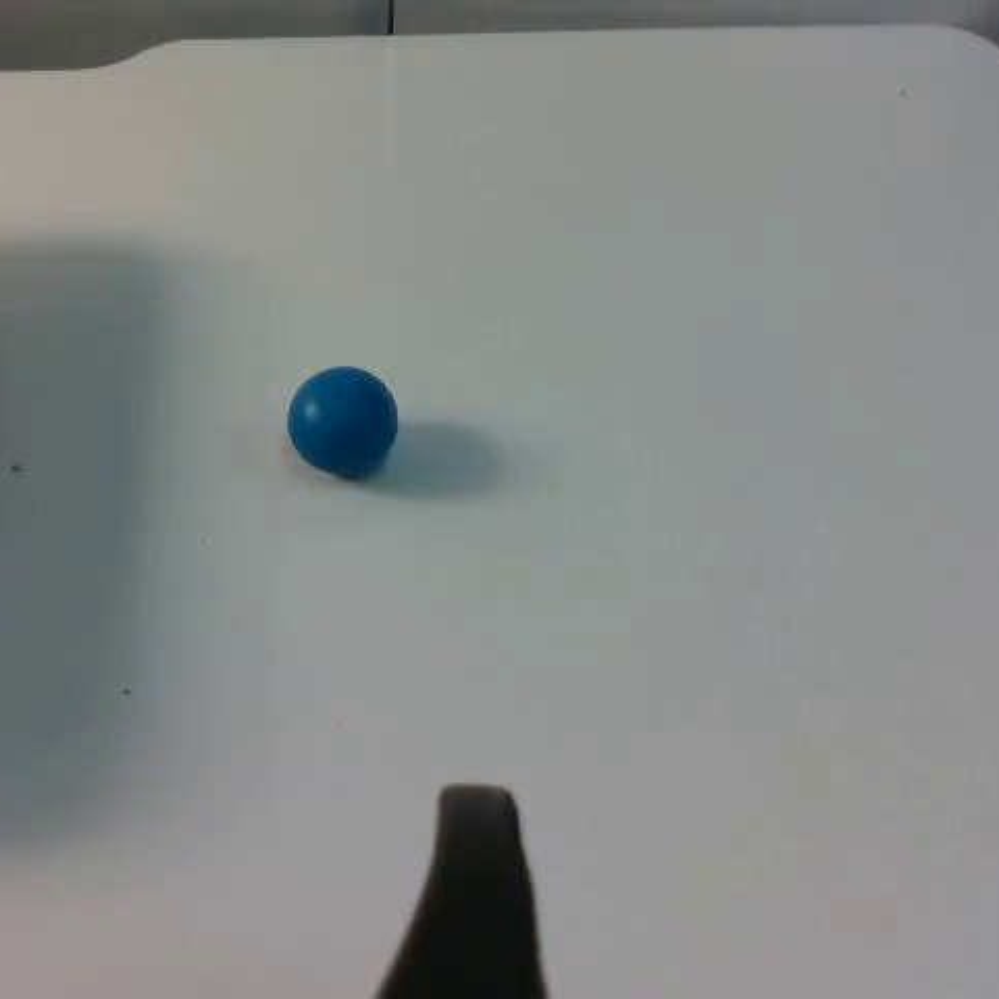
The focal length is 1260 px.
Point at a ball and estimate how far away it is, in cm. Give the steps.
Position in the image: (342, 421)
Opposite edges: (294, 396), (393, 445)
Apparent size = √((393 − 294)² + (445 − 396)²) = 110 px
Actual size ≈ 4.4 cm
Depth = focal length × actual size ÷ apparent size = 1260 × 4.4 ÷ 110 = 50.4 cm
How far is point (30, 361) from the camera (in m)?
0.560
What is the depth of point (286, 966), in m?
0.388
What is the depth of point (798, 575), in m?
0.489
